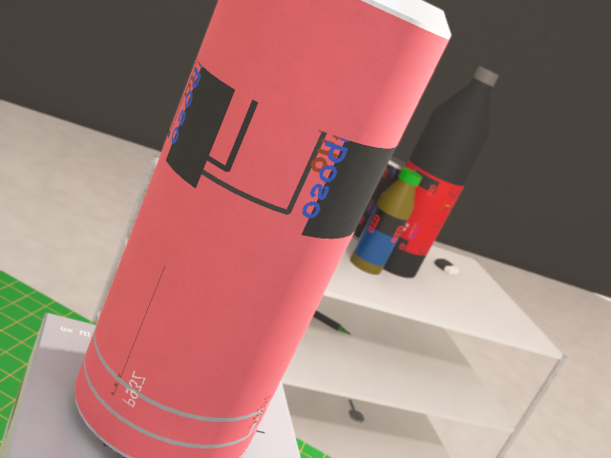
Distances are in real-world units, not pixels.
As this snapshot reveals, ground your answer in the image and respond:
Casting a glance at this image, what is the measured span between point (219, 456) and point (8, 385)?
31.3 centimetres

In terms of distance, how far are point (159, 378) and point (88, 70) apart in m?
3.155

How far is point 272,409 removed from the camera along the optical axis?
0.236 meters

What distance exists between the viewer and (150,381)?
0.576 ft

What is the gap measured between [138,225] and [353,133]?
0.060 m

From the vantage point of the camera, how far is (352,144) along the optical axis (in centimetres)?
15.7

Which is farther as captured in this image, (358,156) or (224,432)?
(224,432)

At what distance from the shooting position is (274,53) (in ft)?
0.488

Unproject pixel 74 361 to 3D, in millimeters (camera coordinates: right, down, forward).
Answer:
(-69, 40, 216)

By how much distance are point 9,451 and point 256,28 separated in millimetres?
117

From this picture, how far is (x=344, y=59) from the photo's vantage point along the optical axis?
0.484 feet

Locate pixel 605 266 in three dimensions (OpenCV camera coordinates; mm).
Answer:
(1803, 226, 4299)

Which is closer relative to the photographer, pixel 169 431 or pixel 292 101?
pixel 292 101

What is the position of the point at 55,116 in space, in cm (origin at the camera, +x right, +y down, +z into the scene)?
(-110.3, -49.6, 316.3)

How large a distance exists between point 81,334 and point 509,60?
360.6 cm

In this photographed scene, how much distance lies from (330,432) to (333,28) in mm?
1037

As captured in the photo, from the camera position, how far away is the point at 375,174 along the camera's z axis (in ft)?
0.555

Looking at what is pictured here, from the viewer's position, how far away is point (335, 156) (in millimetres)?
157

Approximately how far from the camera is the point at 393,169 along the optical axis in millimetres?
1066

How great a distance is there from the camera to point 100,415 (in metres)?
0.184

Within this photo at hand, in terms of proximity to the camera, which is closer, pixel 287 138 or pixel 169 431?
pixel 287 138
